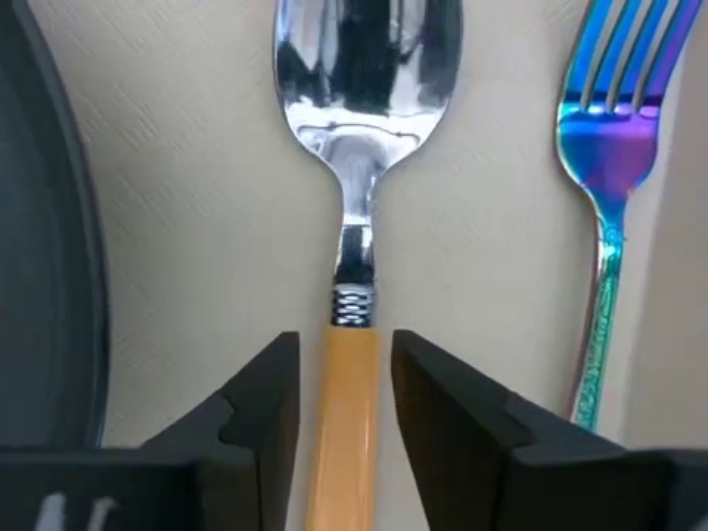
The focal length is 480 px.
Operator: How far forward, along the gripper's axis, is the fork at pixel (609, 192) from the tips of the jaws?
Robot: About 0.8 in
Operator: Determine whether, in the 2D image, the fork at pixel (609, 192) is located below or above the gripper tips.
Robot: Above
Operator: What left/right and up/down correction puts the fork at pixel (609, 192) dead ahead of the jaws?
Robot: 2.6 in right; 1.3 in up
